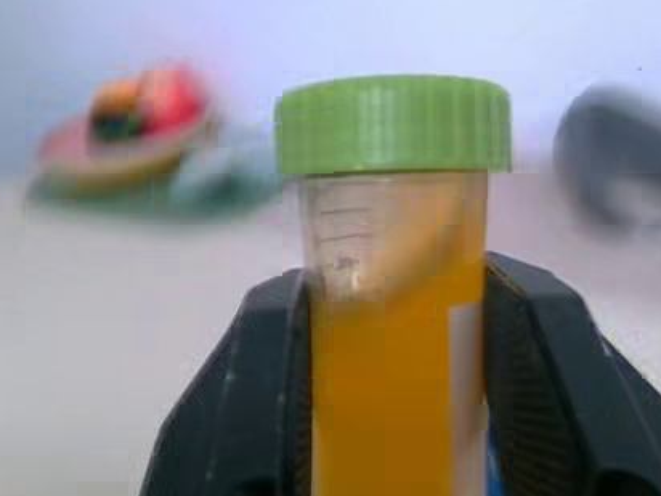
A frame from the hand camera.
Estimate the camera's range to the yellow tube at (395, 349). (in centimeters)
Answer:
8.5 cm.
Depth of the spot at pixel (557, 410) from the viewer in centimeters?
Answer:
6.4 cm.
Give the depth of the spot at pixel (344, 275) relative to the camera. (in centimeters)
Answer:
8.6 cm.
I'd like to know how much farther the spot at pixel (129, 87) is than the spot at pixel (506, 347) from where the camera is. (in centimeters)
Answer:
66.7 cm.
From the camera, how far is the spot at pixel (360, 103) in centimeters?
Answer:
7.9 cm.
